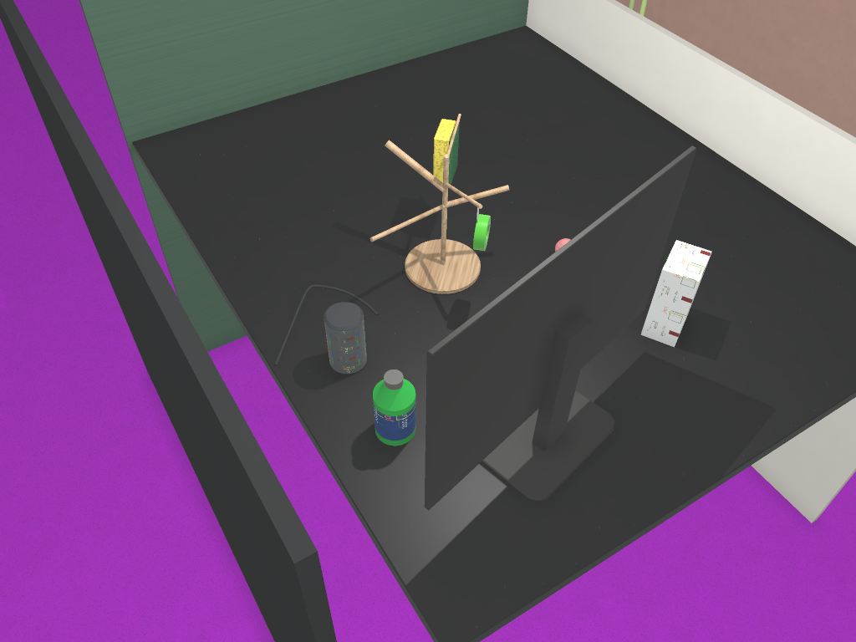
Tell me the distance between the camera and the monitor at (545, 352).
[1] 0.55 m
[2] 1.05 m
2
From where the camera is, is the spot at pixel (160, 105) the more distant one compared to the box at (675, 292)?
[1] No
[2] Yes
2
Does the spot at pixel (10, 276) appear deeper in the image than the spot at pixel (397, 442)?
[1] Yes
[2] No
1
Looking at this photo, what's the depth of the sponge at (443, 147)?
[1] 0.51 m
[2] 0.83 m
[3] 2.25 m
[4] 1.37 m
4
